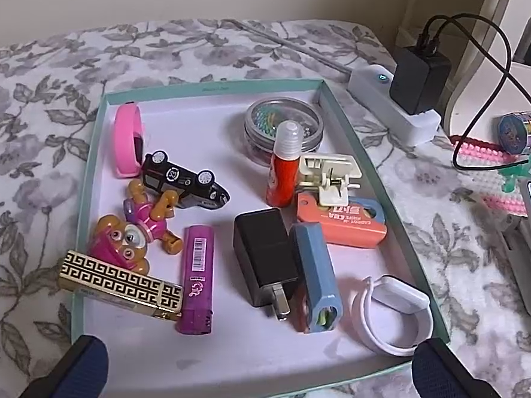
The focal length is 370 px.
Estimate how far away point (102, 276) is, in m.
0.210
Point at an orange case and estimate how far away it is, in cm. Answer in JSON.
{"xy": [346, 219], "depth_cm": 26.7}
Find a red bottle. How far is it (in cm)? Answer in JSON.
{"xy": [285, 162], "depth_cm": 25.4}
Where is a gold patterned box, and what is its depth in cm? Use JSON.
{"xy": [121, 285], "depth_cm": 21.4}
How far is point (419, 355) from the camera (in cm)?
9.8
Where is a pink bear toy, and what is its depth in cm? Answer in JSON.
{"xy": [124, 237], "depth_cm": 23.0}
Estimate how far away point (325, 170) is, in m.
0.265
